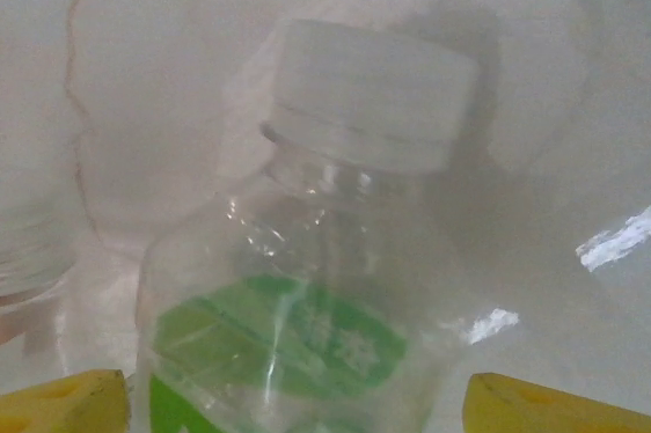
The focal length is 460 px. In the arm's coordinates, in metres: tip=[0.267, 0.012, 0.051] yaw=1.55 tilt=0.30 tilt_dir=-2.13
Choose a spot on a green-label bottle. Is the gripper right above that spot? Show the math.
Green-label bottle: pixel (292, 336)
Spot straight below the gripper: (313, 351)
Error right in the image ~ -0.006 m
Error up in the image ~ 0.003 m
Image right, in the arm's axes = (cos(yaw), sin(yaw)) = (cos(1.55), sin(1.55)) = (0.021, 1.000)
Image up, in the arm's axes = (-sin(yaw), cos(yaw)) = (-1.000, 0.021)
Move = error right * image right + error up * image up = -0.006 * (0.021, 1.000) + 0.003 * (-1.000, 0.021) = (-0.003, -0.006) m
Target = tip + move = (0.267, 0.012) + (-0.003, -0.006) = (0.264, 0.006) m
Distance to move = sqrt((-0.003)**2 + (-0.006)**2) = 0.007 m
Lined up (within 0.02 m)? 0.007 < 0.02, so yes
